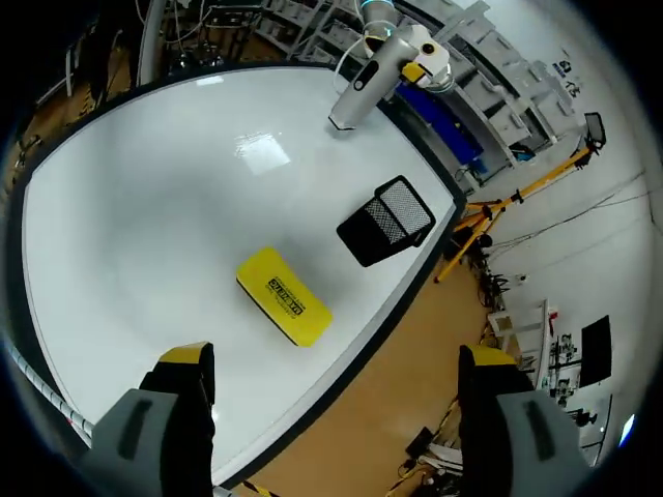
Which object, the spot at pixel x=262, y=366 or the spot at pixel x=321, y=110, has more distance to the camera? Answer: The spot at pixel x=321, y=110
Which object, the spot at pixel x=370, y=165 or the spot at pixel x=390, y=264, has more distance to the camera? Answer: The spot at pixel x=370, y=165
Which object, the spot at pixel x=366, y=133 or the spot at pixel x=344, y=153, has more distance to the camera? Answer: The spot at pixel x=366, y=133
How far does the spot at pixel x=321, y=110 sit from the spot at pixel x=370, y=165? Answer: 16.8 cm
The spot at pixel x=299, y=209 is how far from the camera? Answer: 29.0 cm
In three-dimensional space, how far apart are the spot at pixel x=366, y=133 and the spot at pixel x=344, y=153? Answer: 12.4 cm
